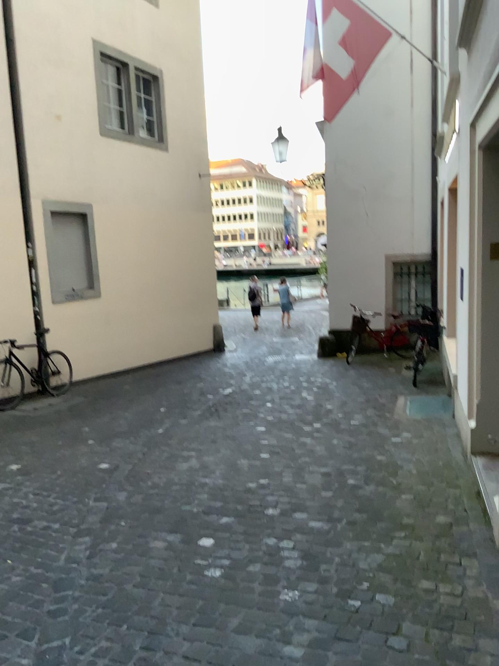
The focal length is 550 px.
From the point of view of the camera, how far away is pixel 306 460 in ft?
14.3

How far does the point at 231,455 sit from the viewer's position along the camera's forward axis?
4.59 metres

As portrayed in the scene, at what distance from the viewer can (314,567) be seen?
106 inches

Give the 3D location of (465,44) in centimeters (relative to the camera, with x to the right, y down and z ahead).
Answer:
(143, -185, 363)

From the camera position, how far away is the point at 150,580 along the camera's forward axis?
2.69 metres

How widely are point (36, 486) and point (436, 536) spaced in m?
2.85

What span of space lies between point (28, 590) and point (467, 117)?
4.00 meters

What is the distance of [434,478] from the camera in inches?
150

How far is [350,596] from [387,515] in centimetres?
93

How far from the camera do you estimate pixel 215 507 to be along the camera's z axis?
3531 mm

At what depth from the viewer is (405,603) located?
2340mm

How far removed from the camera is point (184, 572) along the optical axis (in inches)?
107

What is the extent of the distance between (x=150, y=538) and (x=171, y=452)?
1.61 m

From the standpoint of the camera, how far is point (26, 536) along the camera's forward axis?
3.32 m

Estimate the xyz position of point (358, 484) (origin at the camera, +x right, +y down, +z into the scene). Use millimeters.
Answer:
(759, 1089, 3801)

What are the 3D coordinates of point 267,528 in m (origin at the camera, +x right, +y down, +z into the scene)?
(0.11, 1.16, 3.17)
